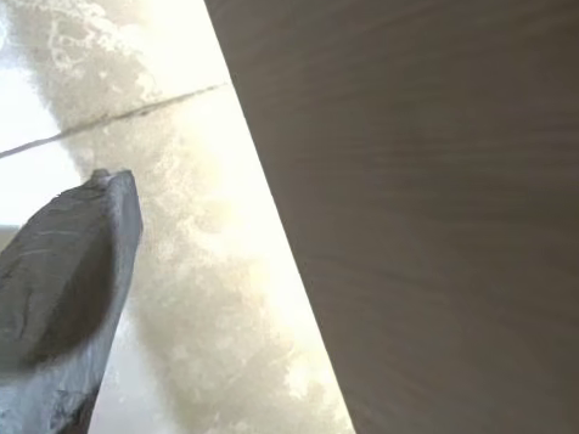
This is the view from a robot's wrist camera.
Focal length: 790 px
| camera-to-pixel (x=286, y=405) distance (mm) | 644 |
| pixel (x=392, y=412) range from camera (mm) | 370 |
| estimated depth of pixel (x=304, y=112) (mm) | 334 |
| direct distance pixel (x=223, y=398)–pixel (x=304, y=112) (mm) | 349 |
| distance from camera to pixel (x=79, y=203) (mm) | 111 |
| pixel (x=80, y=339) or pixel (x=502, y=48) farther away | pixel (x=502, y=48) |
| distance from pixel (x=286, y=405) to pixel (x=392, y=412) (mm) | 285 |
| pixel (x=223, y=398) depth (mm) | 624 |
